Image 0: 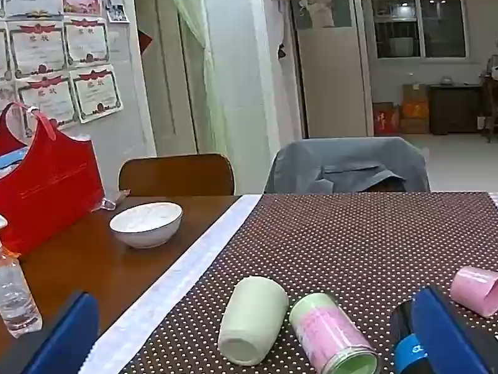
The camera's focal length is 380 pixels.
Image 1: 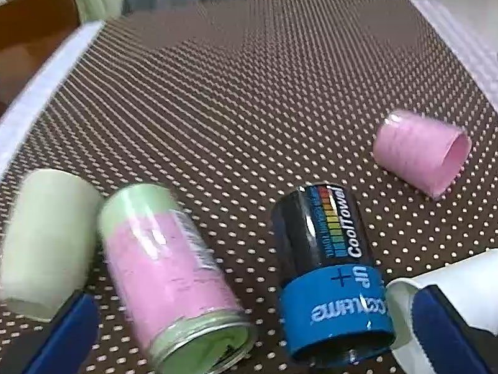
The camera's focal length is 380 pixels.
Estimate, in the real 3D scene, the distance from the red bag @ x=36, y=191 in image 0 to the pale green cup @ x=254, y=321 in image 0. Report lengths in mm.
Looks like 726 millimetres.
